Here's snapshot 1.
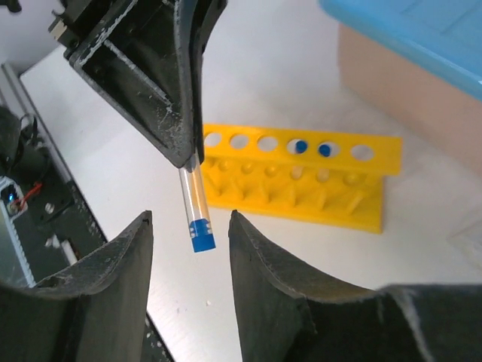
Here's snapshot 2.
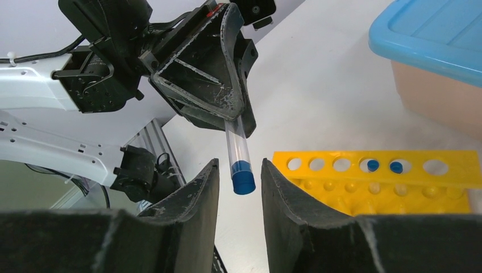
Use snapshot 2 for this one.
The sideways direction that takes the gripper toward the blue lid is right.
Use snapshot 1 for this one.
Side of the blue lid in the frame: right.
